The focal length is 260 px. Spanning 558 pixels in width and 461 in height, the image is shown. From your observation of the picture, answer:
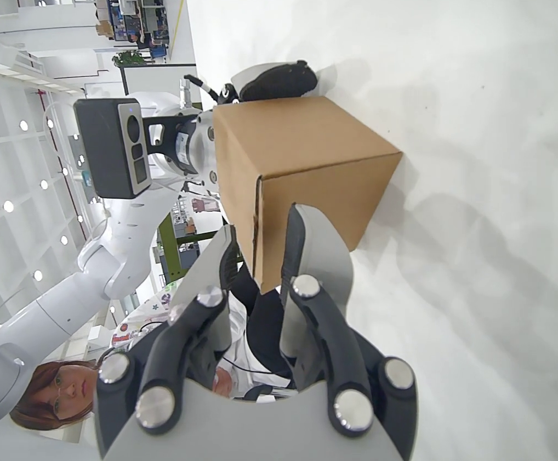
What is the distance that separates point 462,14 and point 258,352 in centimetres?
78.8

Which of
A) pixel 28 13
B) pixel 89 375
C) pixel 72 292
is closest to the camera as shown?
pixel 72 292

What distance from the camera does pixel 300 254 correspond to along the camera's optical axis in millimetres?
97

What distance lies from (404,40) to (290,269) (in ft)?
0.39

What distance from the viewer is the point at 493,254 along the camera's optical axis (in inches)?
4.11

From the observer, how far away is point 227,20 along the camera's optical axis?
12.41 inches

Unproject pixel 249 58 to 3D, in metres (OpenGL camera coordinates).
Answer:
(-0.034, 0.195, -0.284)

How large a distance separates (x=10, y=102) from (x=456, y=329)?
304.70 inches

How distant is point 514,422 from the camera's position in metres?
0.11

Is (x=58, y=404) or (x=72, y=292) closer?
(x=72, y=292)

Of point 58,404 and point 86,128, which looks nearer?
point 86,128

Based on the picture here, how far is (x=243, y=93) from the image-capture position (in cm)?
16.9

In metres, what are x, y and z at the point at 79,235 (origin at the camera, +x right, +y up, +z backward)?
(-5.164, -0.116, -6.275)

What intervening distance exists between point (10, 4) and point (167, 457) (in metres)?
7.54

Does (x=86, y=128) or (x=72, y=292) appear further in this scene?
(x=72, y=292)

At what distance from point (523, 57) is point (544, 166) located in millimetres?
36

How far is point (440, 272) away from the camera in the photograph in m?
0.13

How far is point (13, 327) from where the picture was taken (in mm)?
375

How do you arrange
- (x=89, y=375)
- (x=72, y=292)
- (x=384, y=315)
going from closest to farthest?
(x=384, y=315) < (x=72, y=292) < (x=89, y=375)

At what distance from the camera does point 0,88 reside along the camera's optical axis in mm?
4416

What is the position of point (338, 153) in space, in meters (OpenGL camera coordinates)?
(0.029, 0.038, -0.128)

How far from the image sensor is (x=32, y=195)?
199.01 inches

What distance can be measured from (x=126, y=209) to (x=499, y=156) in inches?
15.65
